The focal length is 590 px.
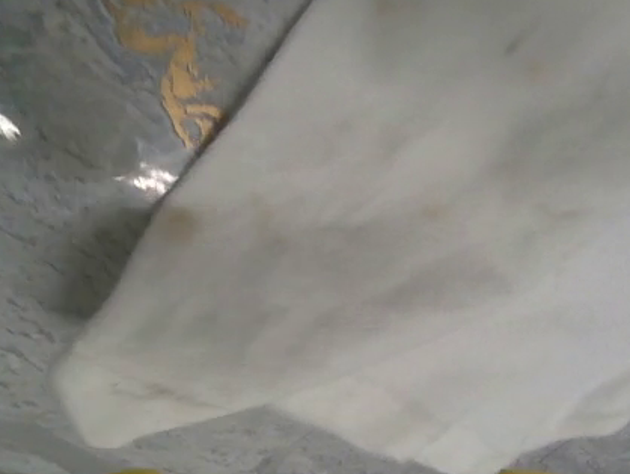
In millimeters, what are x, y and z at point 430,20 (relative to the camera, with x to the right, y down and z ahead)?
(21, -39, 110)

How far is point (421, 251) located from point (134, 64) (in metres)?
0.08

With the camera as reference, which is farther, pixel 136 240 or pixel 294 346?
pixel 294 346

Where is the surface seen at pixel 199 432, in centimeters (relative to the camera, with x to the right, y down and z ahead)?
(-3.3, 5.7, 16.8)

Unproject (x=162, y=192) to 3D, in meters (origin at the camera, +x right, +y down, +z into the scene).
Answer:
(-0.030, -0.009, 0.118)

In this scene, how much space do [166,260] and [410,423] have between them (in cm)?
10.6

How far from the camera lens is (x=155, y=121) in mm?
109

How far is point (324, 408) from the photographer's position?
0.575 feet

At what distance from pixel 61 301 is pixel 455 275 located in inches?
3.76

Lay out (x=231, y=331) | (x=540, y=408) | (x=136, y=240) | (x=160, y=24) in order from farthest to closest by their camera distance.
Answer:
1. (x=540, y=408)
2. (x=231, y=331)
3. (x=136, y=240)
4. (x=160, y=24)

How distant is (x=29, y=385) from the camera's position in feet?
0.46

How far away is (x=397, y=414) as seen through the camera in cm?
18.7

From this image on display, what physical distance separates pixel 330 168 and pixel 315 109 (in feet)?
0.04

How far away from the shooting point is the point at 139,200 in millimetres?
117

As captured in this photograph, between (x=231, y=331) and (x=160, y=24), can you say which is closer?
(x=160, y=24)

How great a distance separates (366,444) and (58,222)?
0.12 metres

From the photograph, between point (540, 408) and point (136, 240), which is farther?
point (540, 408)

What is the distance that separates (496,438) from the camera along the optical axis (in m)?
0.21

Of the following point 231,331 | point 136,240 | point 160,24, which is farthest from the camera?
point 231,331

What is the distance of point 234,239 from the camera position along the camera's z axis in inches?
5.07

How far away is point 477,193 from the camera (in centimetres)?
13.8

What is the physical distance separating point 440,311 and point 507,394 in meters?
0.06

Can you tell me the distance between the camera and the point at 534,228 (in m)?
0.15
